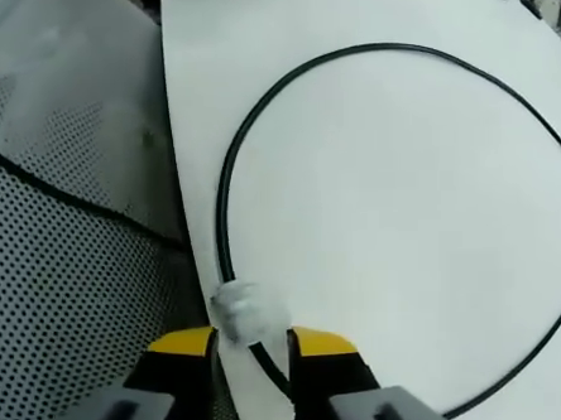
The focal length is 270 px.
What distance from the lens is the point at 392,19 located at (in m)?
0.214

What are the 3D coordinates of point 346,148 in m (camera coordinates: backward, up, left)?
(-0.161, 0.039, -0.042)

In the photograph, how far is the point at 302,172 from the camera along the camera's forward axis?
0.156 m

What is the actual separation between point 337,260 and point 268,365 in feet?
0.217

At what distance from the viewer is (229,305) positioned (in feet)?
0.361

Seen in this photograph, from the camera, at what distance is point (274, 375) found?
4.58 inches

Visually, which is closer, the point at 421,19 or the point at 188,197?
the point at 188,197

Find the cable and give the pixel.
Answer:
(382,47)

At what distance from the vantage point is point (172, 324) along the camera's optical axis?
13.3 cm

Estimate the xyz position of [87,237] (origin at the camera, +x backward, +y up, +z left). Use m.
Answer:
(-0.108, -0.014, 0.096)

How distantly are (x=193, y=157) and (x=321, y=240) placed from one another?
0.093 meters

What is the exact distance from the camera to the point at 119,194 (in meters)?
0.136

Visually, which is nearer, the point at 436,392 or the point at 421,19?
the point at 436,392

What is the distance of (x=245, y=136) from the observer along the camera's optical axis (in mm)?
163

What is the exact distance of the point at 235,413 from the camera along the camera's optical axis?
113mm

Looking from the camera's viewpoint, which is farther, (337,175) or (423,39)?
(423,39)

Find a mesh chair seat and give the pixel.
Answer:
(4,198)

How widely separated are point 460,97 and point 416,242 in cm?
14.7
